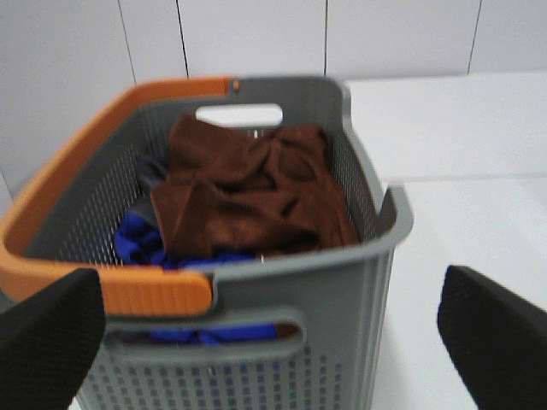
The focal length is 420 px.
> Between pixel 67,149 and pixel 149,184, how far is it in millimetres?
~144 mm
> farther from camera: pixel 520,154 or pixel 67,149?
pixel 520,154
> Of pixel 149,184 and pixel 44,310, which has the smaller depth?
pixel 44,310
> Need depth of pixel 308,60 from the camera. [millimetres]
~1168 mm
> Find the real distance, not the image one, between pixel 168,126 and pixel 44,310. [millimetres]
~482 mm
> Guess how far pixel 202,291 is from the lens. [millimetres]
~222 mm
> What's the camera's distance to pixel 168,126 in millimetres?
~554 mm
